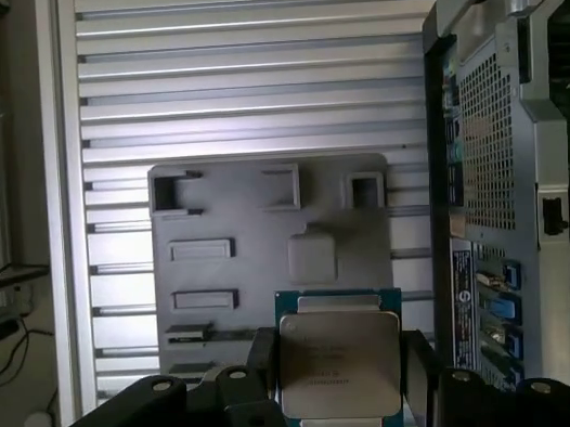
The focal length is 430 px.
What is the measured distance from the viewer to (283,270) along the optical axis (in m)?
0.389

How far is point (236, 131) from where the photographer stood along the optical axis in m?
0.396

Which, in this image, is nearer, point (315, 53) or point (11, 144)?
point (315, 53)

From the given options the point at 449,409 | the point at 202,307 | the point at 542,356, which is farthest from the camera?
the point at 202,307

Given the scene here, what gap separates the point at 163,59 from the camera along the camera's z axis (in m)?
0.399

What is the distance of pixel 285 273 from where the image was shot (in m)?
0.389

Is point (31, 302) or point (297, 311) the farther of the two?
point (31, 302)

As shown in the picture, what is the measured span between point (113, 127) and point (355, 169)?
22.9cm

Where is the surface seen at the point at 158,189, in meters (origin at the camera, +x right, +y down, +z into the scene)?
(-0.107, -0.021, 0.369)

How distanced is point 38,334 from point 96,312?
106.9 centimetres

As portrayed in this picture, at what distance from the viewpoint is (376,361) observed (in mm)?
135

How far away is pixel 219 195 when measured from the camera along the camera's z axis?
1.287ft

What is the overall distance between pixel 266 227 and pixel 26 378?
1.271 metres

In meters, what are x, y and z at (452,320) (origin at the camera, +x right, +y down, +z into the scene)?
(0.147, 0.093, 0.366)

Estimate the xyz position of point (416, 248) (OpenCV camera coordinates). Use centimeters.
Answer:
(12.1, 3.2, 38.6)

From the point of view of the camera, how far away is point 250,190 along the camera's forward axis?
39.0 centimetres

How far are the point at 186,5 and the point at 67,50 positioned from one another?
0.119m

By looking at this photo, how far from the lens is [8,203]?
4.039 feet

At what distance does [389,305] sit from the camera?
0.143m

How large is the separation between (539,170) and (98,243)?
1.207ft

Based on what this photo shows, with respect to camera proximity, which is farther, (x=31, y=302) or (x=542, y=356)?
(x=31, y=302)

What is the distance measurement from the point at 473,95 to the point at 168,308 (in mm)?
312

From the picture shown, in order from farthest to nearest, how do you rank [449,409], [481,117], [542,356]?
[481,117] → [542,356] → [449,409]
